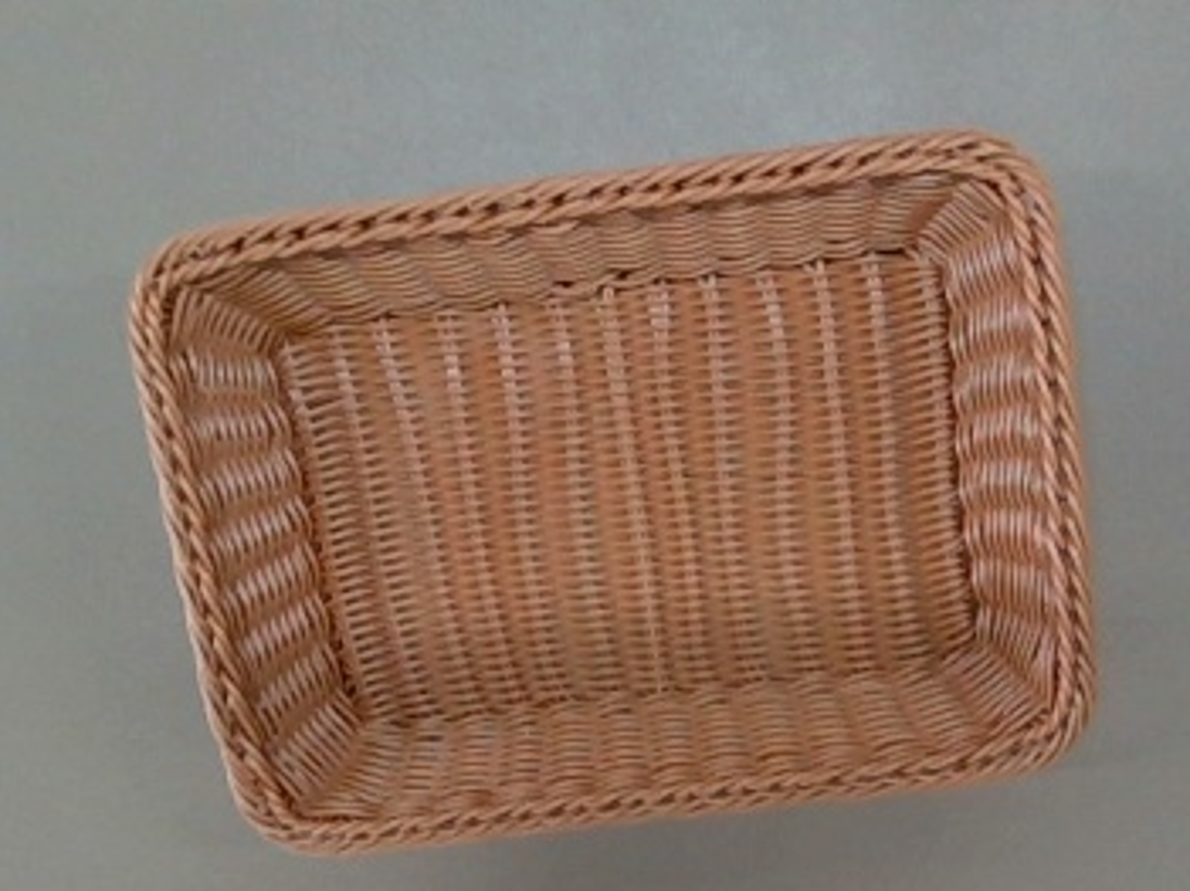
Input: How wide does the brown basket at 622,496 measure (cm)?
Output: It measures about 23.9 centimeters.
